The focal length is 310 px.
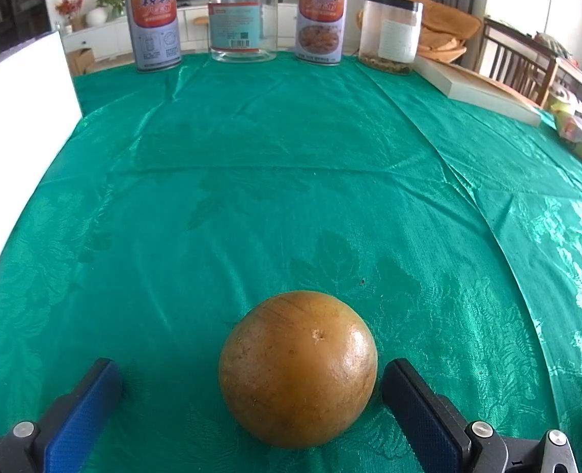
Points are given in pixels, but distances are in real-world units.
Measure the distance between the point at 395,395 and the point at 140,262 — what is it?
0.125 m

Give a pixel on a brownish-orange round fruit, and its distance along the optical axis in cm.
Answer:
(297,367), 7.0 cm

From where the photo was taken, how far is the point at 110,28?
1.866 metres

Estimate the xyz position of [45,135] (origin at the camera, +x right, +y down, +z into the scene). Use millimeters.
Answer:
(-186, -87, 181)

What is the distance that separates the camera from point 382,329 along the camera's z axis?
0.125 meters

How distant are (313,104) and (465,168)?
142 millimetres

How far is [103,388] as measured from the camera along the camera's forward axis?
3.23 inches

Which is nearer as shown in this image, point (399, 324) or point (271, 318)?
point (271, 318)

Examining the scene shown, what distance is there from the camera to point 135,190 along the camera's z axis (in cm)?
17.2

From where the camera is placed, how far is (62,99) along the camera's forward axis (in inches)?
7.93

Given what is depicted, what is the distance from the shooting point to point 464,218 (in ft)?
0.599

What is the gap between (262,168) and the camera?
0.633ft

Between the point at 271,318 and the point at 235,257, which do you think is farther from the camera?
the point at 235,257

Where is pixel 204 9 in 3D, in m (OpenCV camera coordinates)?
(-0.601, -1.838, 1.965)

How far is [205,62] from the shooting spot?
0.356m

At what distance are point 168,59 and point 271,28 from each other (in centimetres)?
13.7

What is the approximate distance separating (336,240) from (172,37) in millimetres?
347

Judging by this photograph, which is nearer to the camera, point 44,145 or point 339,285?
point 339,285
